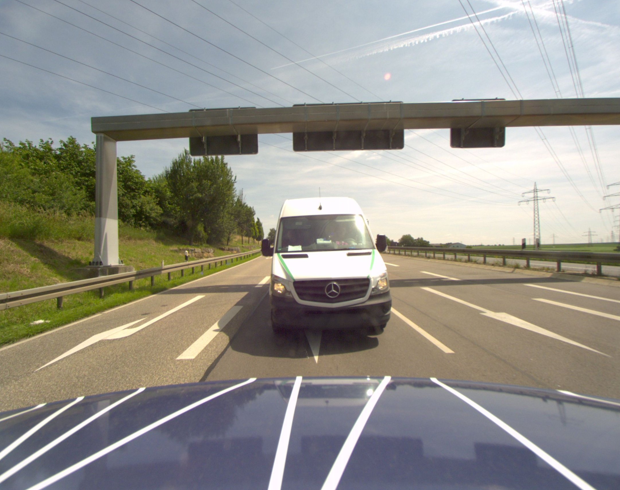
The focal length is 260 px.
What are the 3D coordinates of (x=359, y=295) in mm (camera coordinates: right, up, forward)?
(684, -708, 3725)

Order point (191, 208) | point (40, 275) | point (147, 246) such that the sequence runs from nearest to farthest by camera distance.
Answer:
point (40, 275), point (147, 246), point (191, 208)

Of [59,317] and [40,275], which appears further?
[40,275]

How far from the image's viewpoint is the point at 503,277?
36.0 ft

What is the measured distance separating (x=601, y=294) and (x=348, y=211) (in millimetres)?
7601

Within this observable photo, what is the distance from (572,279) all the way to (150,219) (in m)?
22.8

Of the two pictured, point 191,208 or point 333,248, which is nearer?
point 333,248

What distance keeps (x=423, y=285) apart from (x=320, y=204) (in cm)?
601

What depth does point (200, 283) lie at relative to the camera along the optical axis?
37.5 ft

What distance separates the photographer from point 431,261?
18316 mm

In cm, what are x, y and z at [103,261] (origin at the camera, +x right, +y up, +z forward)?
(-808, -65, 989)

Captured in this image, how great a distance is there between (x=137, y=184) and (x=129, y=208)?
221 cm

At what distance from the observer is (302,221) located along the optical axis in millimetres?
5111

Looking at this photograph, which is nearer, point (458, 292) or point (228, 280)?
point (458, 292)

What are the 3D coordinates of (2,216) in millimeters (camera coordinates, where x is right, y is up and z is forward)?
(-10941, 1020, 8852)

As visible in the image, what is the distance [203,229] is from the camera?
2544cm

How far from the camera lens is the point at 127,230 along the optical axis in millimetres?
16507

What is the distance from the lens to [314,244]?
5.80m

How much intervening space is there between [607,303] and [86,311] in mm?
12863

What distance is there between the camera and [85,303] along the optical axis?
7.94m

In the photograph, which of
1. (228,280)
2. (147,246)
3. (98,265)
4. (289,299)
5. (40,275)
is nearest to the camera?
(289,299)

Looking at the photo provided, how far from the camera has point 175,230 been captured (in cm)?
2286

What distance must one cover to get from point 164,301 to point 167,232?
15.7 m
